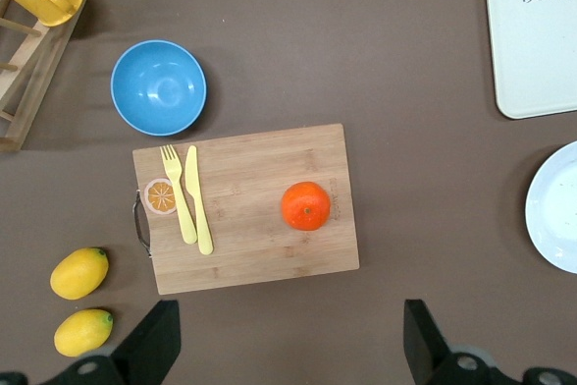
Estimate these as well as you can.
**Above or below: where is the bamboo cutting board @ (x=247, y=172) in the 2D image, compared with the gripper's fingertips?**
above

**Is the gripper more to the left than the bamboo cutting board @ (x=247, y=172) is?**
no

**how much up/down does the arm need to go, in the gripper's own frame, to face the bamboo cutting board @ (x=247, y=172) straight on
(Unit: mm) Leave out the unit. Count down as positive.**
-11

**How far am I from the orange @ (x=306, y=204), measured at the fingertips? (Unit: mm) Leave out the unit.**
382

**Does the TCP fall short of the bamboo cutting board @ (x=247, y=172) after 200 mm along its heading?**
yes

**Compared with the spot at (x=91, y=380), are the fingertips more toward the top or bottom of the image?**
top

